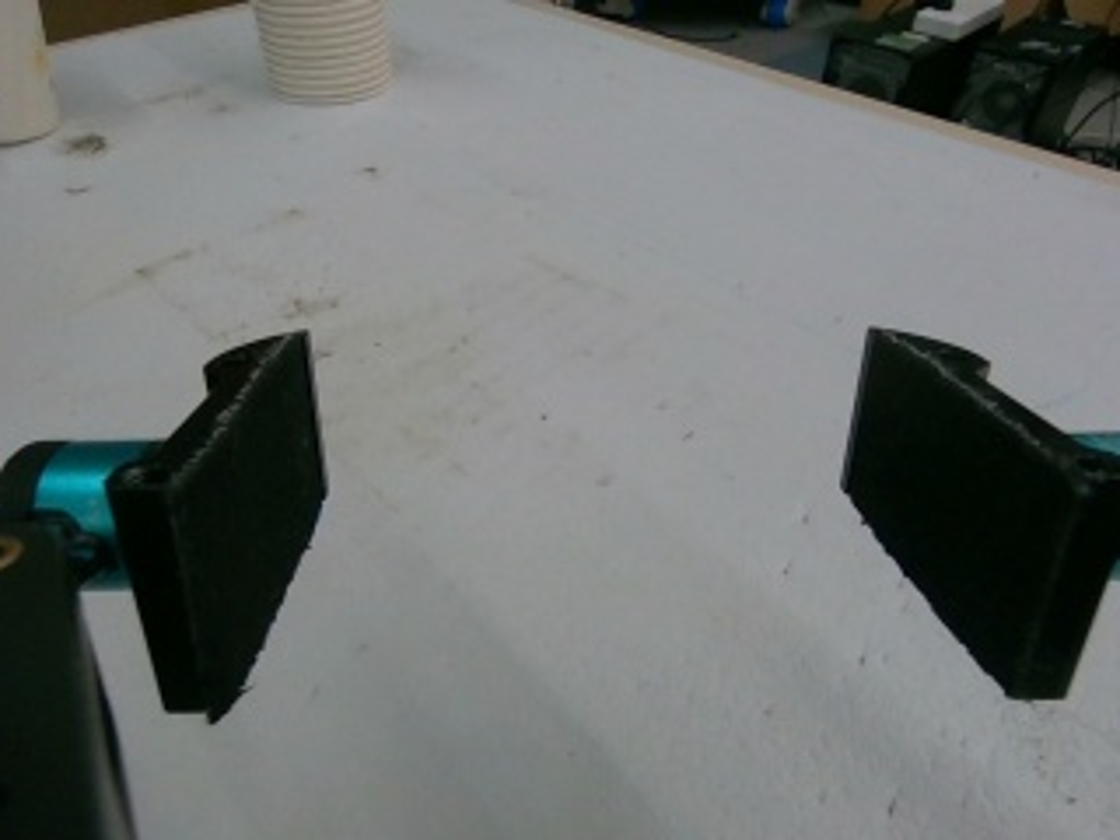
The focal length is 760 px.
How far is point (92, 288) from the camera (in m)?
0.29
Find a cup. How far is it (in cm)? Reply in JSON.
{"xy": [320, 36], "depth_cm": 40.8}
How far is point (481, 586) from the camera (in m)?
0.19
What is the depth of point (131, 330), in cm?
27.4
